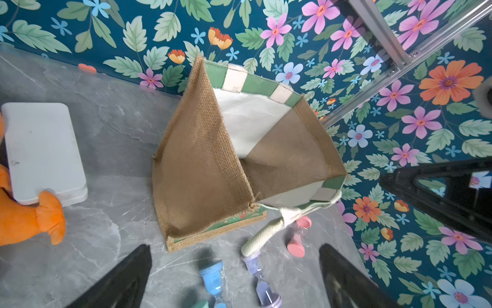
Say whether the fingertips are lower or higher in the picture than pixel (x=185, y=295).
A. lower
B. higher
B
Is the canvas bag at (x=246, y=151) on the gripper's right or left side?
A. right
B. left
A
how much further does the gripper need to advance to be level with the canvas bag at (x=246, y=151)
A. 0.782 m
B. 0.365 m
B
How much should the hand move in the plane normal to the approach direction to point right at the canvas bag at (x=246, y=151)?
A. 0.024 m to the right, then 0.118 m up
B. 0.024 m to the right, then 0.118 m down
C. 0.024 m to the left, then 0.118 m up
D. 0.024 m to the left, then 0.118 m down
B
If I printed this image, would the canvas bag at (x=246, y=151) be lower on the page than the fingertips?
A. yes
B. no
B
